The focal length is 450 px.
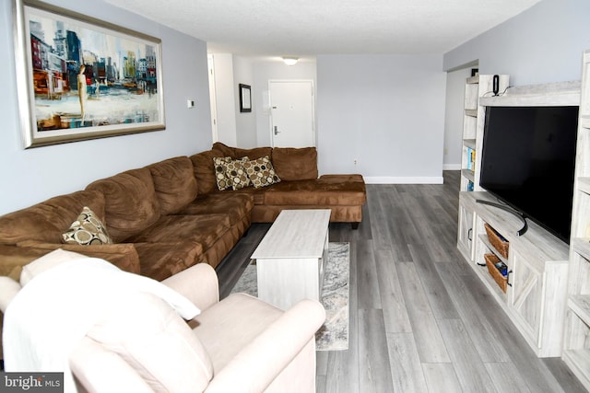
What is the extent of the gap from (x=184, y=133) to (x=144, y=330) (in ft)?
13.7

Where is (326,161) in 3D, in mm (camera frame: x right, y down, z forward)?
(557, -613, 7910)

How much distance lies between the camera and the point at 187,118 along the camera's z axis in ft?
17.3

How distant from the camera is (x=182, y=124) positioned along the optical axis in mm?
5148

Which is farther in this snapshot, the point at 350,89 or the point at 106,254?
the point at 350,89

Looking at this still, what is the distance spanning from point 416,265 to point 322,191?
4.85 ft

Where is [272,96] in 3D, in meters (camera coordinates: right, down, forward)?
(-0.47, -2.10, 9.42)

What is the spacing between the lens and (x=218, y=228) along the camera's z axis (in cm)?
369

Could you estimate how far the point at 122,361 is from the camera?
1.27 metres

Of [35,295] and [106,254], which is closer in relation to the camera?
[35,295]

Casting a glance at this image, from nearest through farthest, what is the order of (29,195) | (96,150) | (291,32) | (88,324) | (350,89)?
(88,324), (29,195), (96,150), (291,32), (350,89)

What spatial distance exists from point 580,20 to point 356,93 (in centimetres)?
480

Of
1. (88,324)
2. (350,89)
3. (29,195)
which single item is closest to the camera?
(88,324)

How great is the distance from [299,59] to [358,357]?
22.5ft

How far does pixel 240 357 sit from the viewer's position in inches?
60.3

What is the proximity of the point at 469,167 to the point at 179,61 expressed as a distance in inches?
130

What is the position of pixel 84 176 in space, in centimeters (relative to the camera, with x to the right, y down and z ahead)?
(-155, -15, 333)

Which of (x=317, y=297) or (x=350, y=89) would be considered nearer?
(x=317, y=297)

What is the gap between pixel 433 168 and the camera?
7.79 meters

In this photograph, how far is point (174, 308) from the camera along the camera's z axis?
1.52 metres

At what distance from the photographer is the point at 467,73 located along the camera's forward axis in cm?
854

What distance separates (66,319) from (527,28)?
4.04 metres

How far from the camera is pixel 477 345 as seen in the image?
2639 mm
